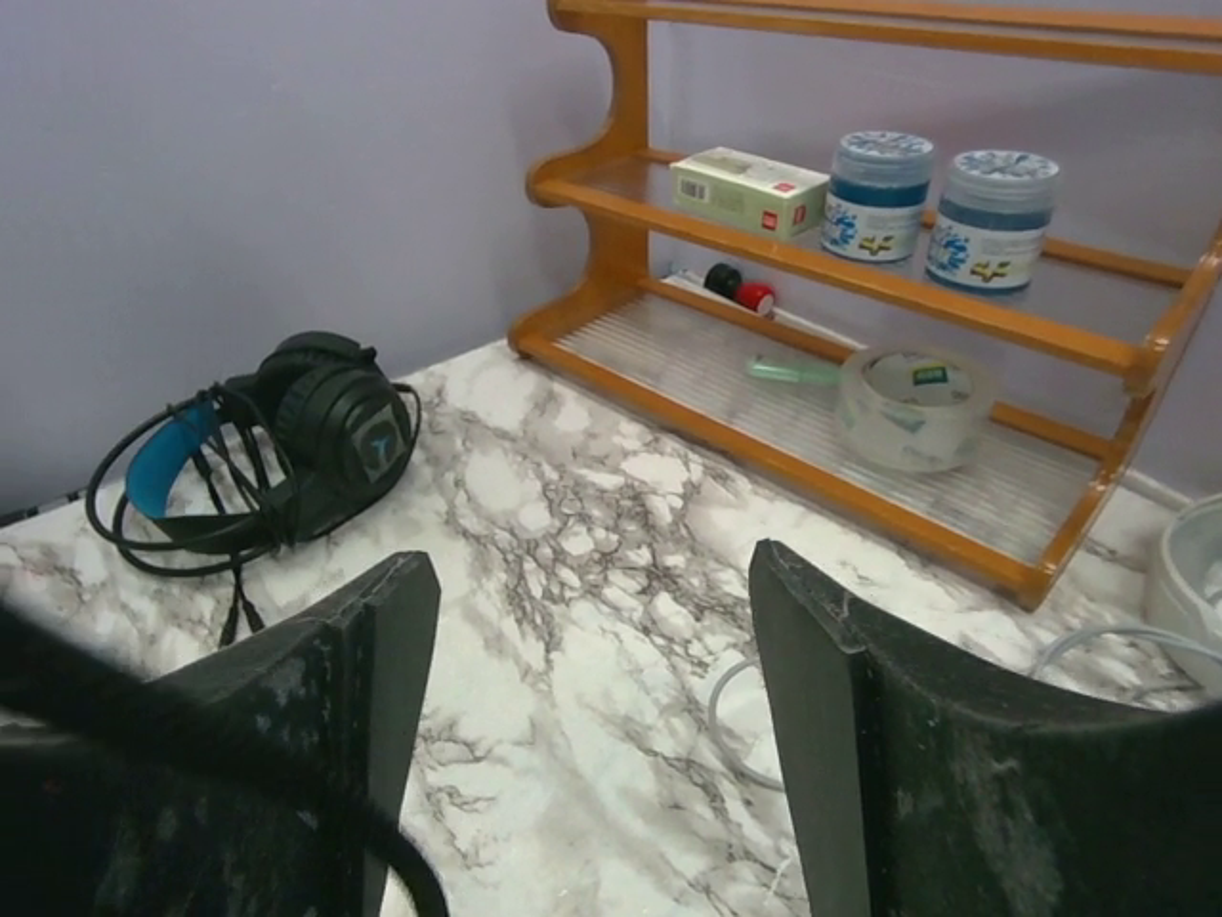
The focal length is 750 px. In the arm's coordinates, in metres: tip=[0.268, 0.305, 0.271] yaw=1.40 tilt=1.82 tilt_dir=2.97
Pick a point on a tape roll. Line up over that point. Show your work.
Tape roll: at (913, 409)
Going straight down, the gripper lands: below the image
Gap right in the image ≈ 0.210 m
Gap up in the image ≈ 0.345 m
Image right, in the arm's axes = (cos(yaw), sin(yaw)) = (cos(1.40), sin(1.40)) = (0.170, 0.985)
Image up, in the arm's axes = (-sin(yaw), cos(yaw)) = (-0.985, 0.170)
Move = gap right × image right + gap up × image up = 0.210 × (0.170, 0.985) + 0.345 × (-0.985, 0.170) = (-0.304, 0.265) m
Goal = tip + move = (0.268, 0.305) + (-0.304, 0.265) = (-0.036, 0.570) m
Length of the move = √((-0.304)² + 0.265²) = 0.403 m
Lined up before moving (within 0.02 m)? 0.403 ≥ 0.02, so no
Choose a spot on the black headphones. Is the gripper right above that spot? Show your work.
Black headphones: at (340, 428)
Going straight down, the gripper lands: below the image
Gap right in the image ≈ -0.188 m
Gap up in the image ≈ 0.317 m
Image right, in the arm's axes = (cos(yaw), sin(yaw)) = (cos(1.40), sin(1.40)) = (0.170, 0.985)
Image up, in the arm's axes = (-sin(yaw), cos(yaw)) = (-0.985, 0.170)
Move = gap right × image right + gap up × image up = -0.188 × (0.170, 0.985) + 0.317 × (-0.985, 0.170) = (-0.344, -0.131) m
Goal = tip + move = (0.268, 0.305) + (-0.344, -0.131) = (-0.076, 0.174) m
Length of the move = √((-0.344)² + (-0.131)²) = 0.368 m
Lined up (within 0.02 m)? 0.368 ≥ 0.02, so no
